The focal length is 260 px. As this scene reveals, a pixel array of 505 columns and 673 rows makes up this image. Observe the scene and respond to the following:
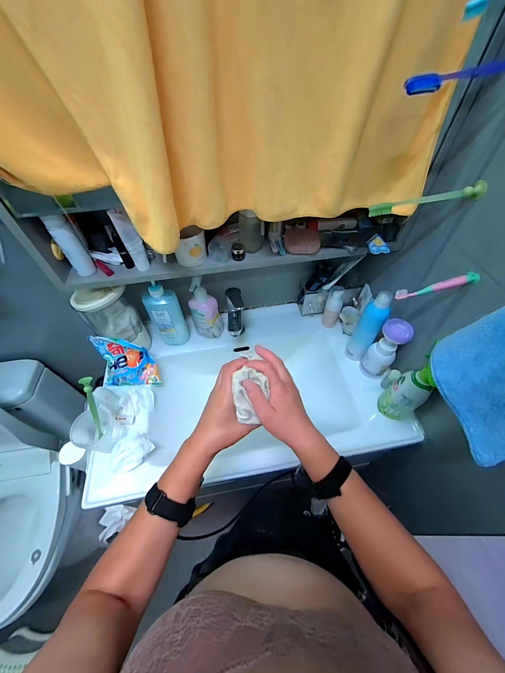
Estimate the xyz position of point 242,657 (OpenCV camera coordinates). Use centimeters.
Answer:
(-0.8, 24.9, 20.4)

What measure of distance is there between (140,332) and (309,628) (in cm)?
70.0

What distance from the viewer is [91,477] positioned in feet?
2.027

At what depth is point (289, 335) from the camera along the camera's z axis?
0.857 meters

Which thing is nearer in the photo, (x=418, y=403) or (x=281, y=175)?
(x=281, y=175)

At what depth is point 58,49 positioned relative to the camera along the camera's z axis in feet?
0.978

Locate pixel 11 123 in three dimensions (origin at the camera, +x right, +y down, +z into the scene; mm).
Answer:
(-307, -270, 334)

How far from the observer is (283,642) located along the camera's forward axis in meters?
0.219

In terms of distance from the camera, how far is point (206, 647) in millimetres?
206

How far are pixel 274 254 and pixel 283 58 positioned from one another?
0.319 meters

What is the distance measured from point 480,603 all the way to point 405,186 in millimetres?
1585

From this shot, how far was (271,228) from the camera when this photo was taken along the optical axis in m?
0.616

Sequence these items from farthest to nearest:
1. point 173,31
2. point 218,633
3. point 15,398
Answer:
point 15,398, point 173,31, point 218,633

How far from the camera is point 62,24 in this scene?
0.284 meters

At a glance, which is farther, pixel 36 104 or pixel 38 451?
pixel 38 451

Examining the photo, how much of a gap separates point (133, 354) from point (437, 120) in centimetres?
78.6

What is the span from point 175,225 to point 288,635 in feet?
1.676

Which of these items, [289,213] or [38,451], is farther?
[38,451]

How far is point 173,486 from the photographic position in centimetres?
35.3

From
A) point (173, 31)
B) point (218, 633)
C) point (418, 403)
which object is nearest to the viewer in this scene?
point (218, 633)

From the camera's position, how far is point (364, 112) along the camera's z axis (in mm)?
379

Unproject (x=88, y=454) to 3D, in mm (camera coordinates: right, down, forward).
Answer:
(-400, 289, 642)

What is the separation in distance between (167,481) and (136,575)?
0.099m
